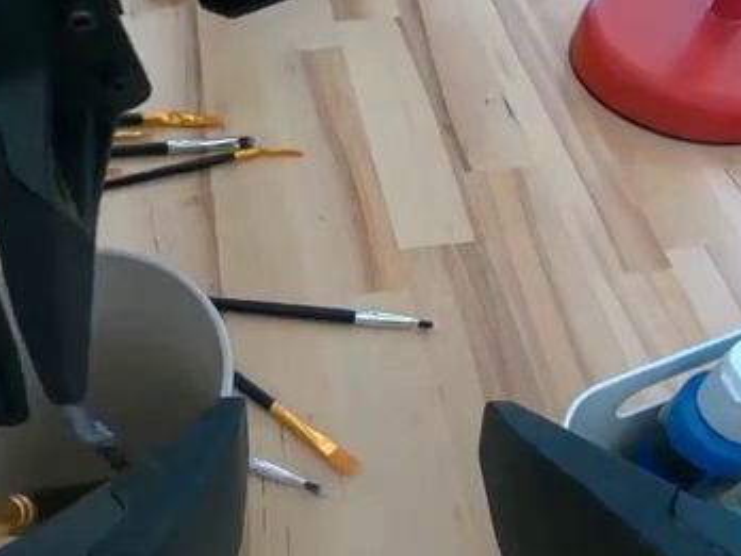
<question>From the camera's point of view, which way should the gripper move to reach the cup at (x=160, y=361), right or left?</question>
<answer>left</answer>
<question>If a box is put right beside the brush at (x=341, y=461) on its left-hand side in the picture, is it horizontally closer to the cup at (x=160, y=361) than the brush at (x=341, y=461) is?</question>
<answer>yes</answer>
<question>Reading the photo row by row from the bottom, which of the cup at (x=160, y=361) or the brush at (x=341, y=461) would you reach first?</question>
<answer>the brush</answer>
